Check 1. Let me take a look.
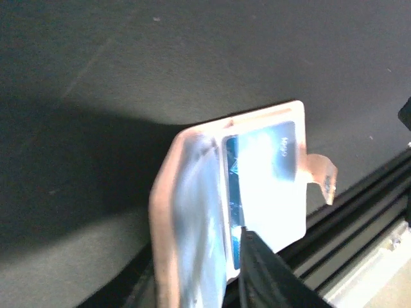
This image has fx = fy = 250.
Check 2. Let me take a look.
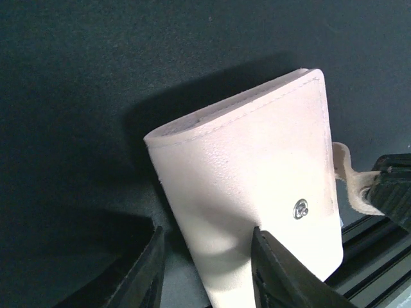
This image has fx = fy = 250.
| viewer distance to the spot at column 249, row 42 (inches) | 3.9 |
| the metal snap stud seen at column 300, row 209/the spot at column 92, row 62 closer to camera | spot at column 92, row 62 |
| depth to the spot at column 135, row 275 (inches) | 2.4 |
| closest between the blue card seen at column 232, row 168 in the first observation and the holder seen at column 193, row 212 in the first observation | holder |
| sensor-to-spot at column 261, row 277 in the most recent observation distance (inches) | 2.4 |
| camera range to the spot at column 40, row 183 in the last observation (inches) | 3.0 |
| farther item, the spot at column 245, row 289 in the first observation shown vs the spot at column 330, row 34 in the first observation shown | spot at column 330, row 34 in the first observation shown |
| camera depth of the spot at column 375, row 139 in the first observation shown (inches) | 9.3 |
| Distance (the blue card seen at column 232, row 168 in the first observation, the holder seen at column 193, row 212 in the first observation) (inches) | 1.9 |
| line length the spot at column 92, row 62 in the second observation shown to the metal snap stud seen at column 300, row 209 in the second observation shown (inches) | 3.8 |
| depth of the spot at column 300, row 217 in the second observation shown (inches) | 4.3 |
